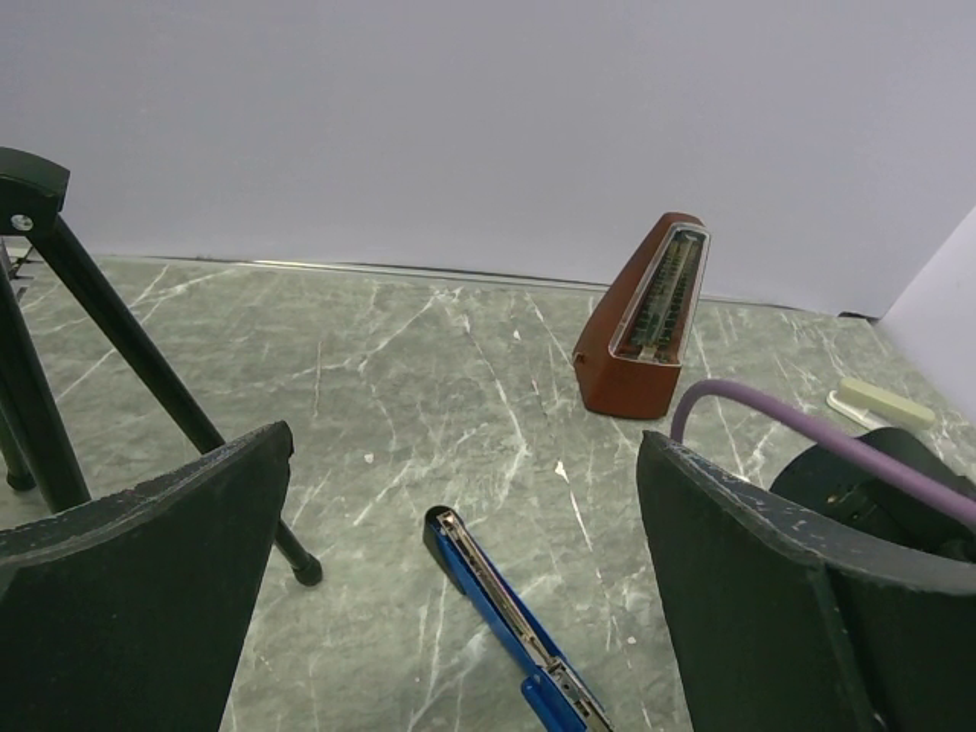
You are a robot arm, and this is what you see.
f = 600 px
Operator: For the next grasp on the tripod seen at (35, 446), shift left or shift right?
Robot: left
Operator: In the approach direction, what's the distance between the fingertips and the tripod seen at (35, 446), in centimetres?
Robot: 6.0 cm
